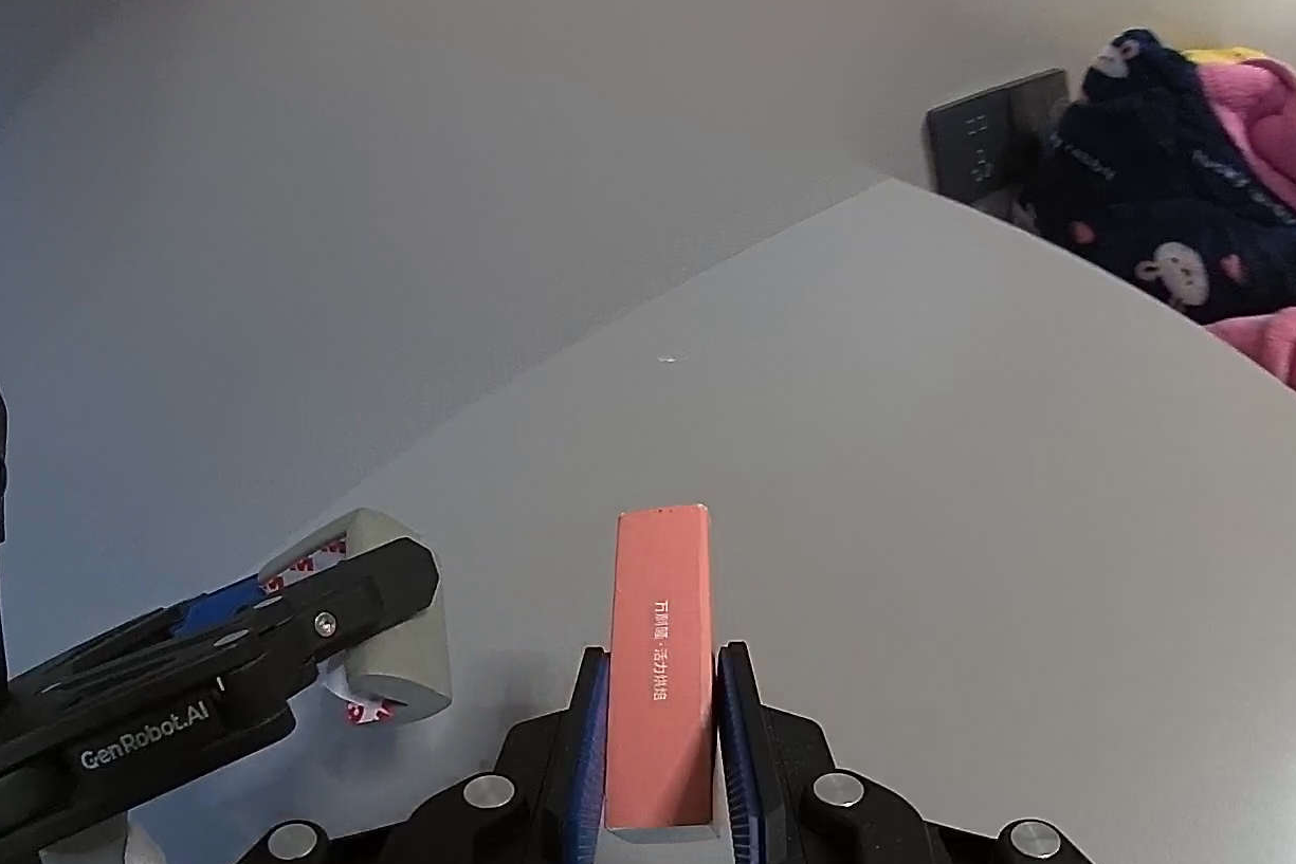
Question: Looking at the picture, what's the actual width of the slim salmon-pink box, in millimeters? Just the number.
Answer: 18

